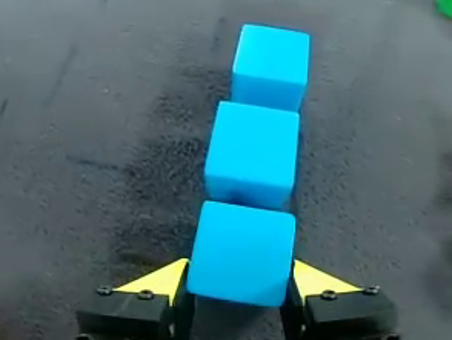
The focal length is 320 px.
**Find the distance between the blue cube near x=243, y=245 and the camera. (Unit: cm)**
I'd say 9.1 centimeters.

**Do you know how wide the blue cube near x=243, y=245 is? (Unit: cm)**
About 2.9 centimeters.

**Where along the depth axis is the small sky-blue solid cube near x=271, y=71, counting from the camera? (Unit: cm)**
Looks like 12.7 centimeters.

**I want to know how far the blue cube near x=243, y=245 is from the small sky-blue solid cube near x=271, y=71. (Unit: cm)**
6.9 centimeters or so.

